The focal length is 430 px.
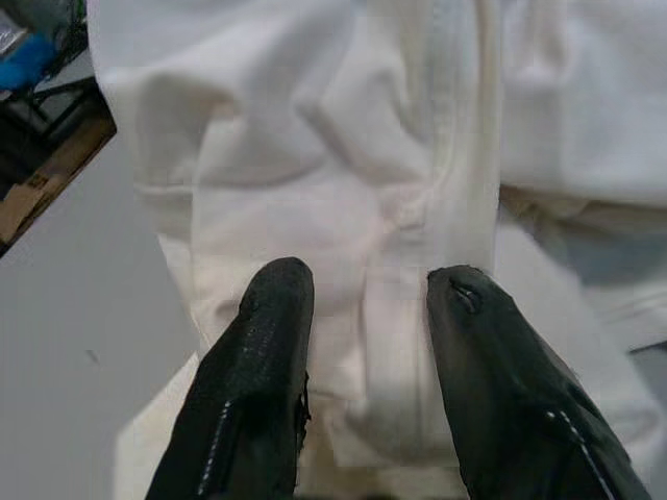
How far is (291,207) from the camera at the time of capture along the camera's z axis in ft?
0.412

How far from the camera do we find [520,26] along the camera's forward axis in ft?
0.377

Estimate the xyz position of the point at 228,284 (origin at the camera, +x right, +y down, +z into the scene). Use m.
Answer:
(-0.030, 0.010, 0.120)

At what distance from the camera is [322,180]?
12.6 centimetres

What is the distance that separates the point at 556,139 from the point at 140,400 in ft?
0.770

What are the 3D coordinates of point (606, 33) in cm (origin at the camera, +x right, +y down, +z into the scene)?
(7.3, -5.9, 11.2)

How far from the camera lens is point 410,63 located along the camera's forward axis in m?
0.114

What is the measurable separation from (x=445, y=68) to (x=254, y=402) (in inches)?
3.86

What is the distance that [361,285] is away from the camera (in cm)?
11.2

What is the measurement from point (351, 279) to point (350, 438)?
0.039 m

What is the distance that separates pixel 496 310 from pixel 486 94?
67mm

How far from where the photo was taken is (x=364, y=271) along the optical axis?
0.114 meters

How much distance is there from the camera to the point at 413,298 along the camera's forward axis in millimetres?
106

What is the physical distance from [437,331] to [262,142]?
73mm

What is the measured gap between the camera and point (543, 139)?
0.116 meters

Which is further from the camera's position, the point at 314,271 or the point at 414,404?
the point at 314,271

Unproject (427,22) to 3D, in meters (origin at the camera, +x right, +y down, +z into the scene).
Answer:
(0.025, -0.061, 0.111)

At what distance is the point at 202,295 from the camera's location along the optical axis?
12.1 cm

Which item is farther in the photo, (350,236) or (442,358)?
(350,236)

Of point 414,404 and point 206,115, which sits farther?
point 206,115

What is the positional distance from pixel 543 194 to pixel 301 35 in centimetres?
8.8
